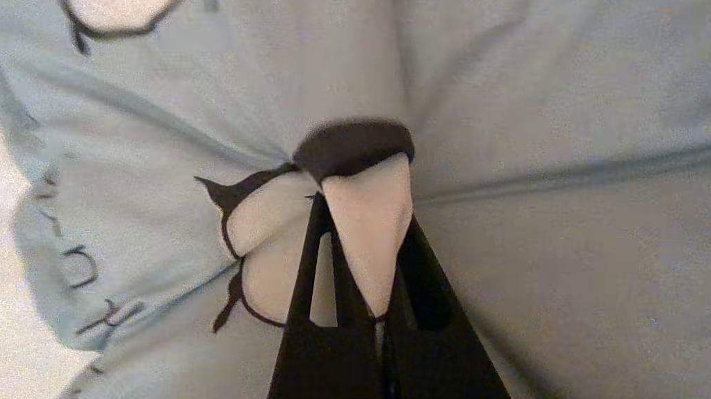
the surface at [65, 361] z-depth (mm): 213
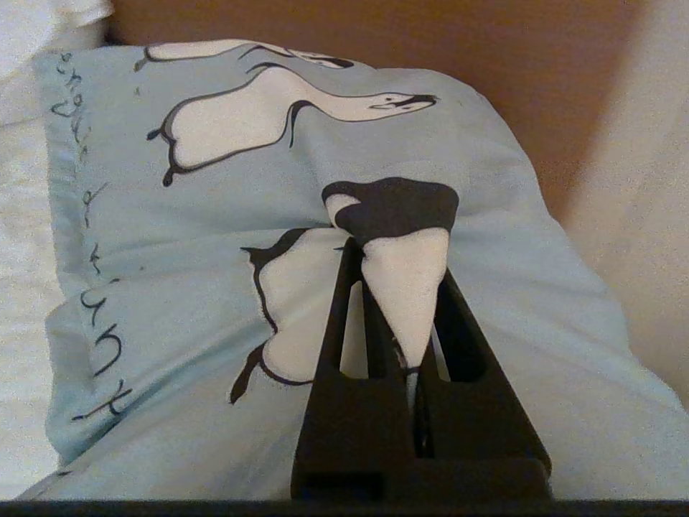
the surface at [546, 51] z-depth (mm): 370
